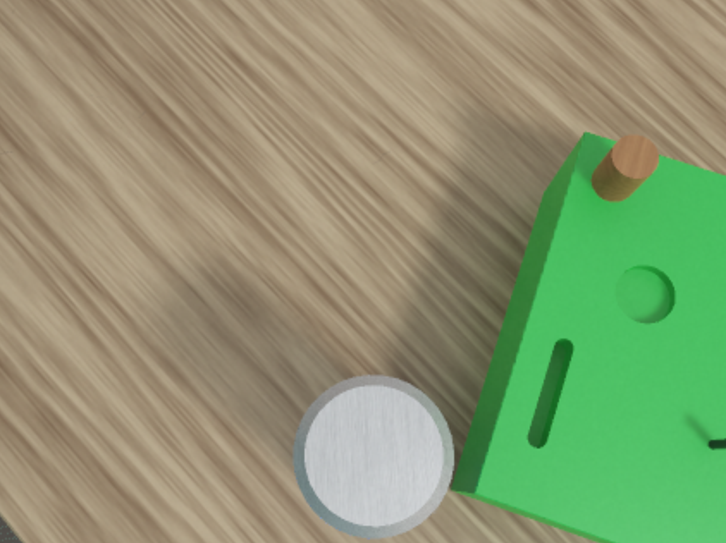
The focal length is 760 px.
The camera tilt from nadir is 15 degrees.
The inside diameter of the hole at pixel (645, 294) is 1 inch.
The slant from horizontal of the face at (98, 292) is 0 degrees.
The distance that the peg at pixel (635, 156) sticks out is 1 inch.
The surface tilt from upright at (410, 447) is 90 degrees.
